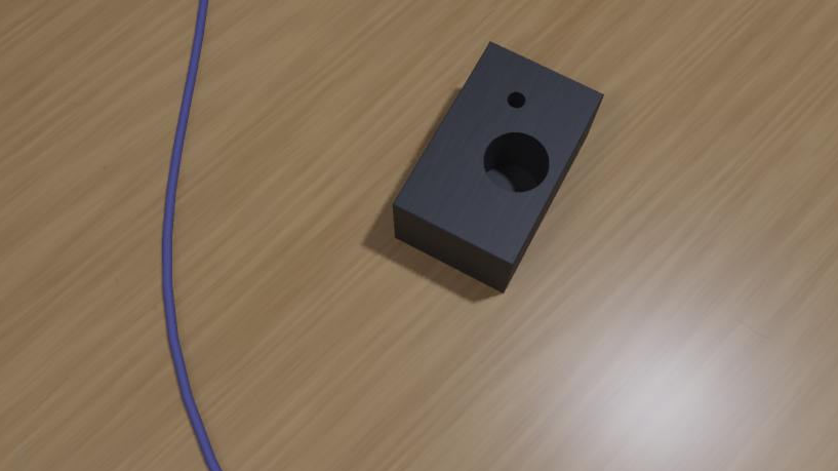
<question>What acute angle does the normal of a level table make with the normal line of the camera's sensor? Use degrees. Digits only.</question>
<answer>20</answer>
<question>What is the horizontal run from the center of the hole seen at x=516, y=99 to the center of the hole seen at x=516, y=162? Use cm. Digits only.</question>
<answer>3</answer>
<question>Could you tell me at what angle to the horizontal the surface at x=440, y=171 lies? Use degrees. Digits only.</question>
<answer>0</answer>
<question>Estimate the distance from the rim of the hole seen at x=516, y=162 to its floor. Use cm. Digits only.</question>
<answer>4</answer>
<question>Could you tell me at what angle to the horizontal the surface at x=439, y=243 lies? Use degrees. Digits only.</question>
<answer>90</answer>
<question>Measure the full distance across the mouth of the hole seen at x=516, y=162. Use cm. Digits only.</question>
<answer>3</answer>
